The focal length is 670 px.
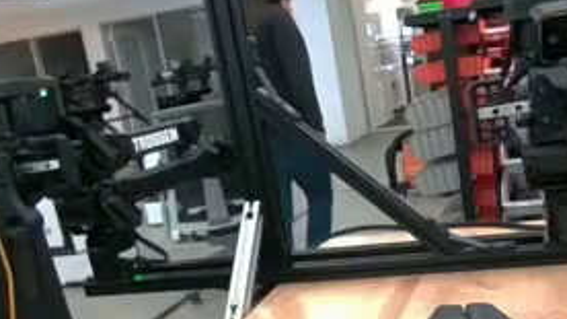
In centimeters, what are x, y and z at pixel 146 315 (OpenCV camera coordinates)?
(-63.7, 74.9, 327.7)

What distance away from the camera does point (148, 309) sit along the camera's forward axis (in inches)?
130.96

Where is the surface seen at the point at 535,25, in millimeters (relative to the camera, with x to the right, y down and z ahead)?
(221, -118, 569)

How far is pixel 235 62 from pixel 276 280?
0.265m

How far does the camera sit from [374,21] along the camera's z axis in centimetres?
506.4

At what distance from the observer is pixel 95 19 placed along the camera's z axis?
539.7cm

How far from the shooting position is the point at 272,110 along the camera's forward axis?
0.797m

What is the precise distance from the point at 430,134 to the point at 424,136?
3.5 centimetres

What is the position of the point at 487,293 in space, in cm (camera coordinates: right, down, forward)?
(21.1, 13.7, 65.8)

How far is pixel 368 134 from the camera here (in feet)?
16.846

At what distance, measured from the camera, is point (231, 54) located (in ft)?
2.620

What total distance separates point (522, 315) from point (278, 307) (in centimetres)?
27.8

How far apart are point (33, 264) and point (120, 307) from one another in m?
0.907

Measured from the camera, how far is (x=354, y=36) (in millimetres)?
5109

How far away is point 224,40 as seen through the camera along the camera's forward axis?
0.798 metres

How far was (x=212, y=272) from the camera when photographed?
0.898m
